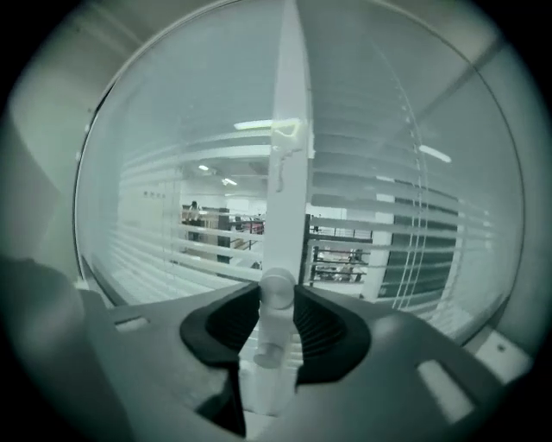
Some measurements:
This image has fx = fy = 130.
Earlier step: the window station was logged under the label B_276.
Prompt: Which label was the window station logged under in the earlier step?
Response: B_276

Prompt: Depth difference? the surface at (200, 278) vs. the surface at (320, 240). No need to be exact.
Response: 29 mm.

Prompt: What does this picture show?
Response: A wide-angle wrist camera view shows a gripper in front of a window with a pale vertical frame bar and horizontal blinds, with a lit room visible beyond.

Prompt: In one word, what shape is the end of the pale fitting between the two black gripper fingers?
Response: Round

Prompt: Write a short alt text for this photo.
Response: Gripper facing a window with blinds

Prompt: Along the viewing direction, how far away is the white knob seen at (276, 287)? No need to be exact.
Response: 106 mm.

